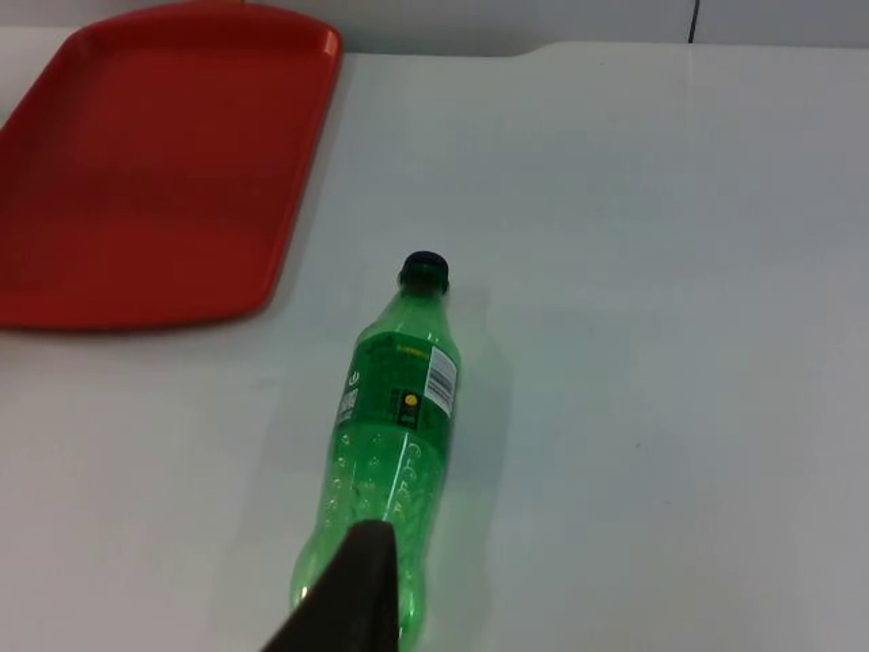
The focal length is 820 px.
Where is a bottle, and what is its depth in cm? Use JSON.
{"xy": [390, 435], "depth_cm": 40.1}
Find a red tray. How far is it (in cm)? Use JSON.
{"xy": [158, 146], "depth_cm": 66.1}
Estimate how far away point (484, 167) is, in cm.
62.6
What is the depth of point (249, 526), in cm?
44.1
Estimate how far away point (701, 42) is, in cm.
71.5
